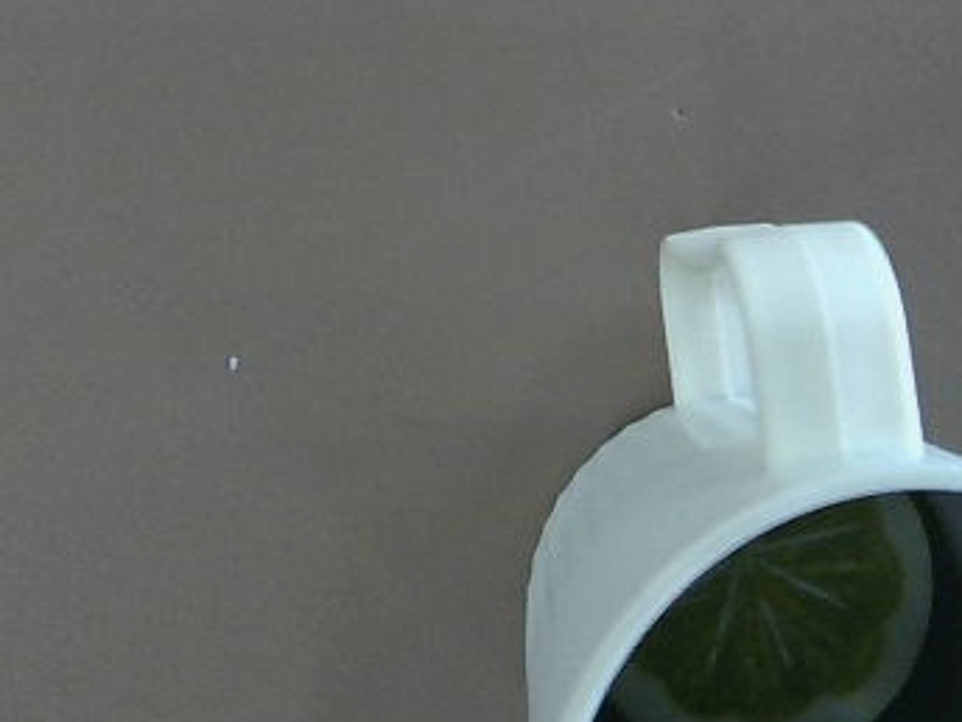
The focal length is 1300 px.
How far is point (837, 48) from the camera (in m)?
0.24
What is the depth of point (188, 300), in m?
0.23
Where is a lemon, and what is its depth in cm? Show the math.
Pixel: (781, 653)
Edges: (633, 721), (931, 572)
Size in pixels = √((931 - 633)² + (721 - 572)²) = 333 px
True size ≈ 5.8 cm
Depth = focal length × true size / size in pixels = 1300 × 5.8 / 333 = 22.6 cm
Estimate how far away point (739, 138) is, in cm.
23.6
